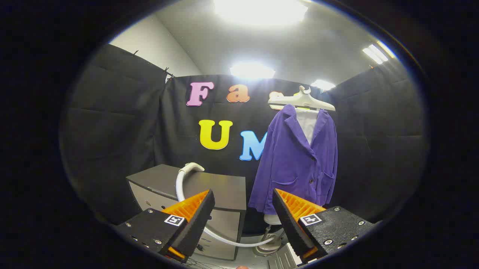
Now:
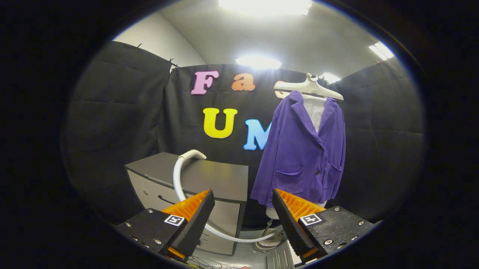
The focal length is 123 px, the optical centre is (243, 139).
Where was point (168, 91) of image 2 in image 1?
[165, 102]
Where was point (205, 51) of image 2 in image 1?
[200, 61]
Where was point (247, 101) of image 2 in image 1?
[242, 112]
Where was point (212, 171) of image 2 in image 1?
[211, 181]
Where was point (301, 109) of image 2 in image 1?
[294, 123]
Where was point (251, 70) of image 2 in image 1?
[245, 81]
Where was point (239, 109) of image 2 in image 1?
[234, 121]
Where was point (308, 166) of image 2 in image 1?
[301, 176]
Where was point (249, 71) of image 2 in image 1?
[244, 82]
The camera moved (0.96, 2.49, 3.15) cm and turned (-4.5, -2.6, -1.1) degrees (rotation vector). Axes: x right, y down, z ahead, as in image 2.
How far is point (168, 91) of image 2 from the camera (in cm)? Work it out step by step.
Match in image 1: (165, 102)
Lens distortion: too large to triangulate
Estimated depth: about 97.8 cm
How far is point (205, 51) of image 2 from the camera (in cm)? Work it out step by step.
Match in image 1: (200, 61)
Lens distortion: too large to triangulate
Estimated depth: about 205.7 cm
